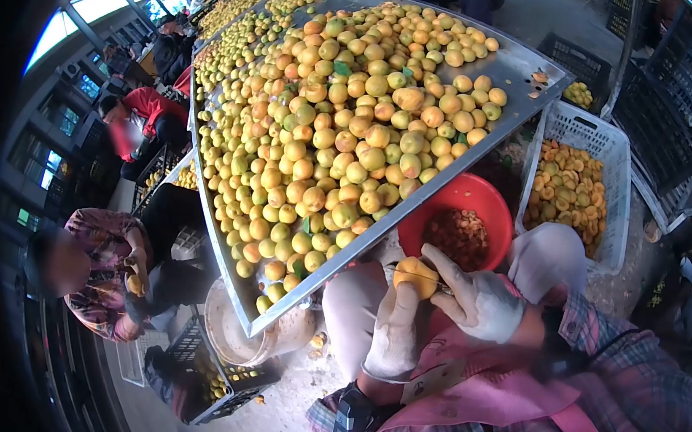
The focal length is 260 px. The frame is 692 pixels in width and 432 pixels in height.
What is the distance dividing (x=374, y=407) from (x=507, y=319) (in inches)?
7.33

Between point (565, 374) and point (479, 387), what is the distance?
0.11 metres

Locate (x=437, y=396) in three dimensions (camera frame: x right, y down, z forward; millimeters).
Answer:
(101, 218, 241)

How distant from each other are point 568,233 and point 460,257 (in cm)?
41.0

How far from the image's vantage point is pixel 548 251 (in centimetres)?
35.4

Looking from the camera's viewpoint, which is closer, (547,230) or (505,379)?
(505,379)

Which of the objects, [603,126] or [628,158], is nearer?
[628,158]

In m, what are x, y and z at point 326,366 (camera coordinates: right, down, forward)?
(-0.093, 0.557, 0.849)

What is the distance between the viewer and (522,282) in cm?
40.4

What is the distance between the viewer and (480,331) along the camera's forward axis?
242mm

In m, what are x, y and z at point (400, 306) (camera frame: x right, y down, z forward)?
(0.055, 0.094, 0.252)

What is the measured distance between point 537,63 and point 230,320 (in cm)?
130.6

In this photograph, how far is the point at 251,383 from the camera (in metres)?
0.80

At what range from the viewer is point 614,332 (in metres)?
0.16

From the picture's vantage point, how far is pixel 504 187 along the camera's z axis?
2.840 feet

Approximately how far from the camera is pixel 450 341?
15.03 inches

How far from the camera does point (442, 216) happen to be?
83.4 cm

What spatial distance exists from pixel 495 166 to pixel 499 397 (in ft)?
2.82

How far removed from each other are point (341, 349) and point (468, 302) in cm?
27.3

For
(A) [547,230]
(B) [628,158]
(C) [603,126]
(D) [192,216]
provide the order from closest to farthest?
1. (A) [547,230]
2. (B) [628,158]
3. (C) [603,126]
4. (D) [192,216]

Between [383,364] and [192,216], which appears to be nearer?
[383,364]

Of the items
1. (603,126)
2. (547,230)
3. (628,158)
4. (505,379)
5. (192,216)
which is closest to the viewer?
(505,379)

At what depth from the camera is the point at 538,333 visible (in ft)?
0.72
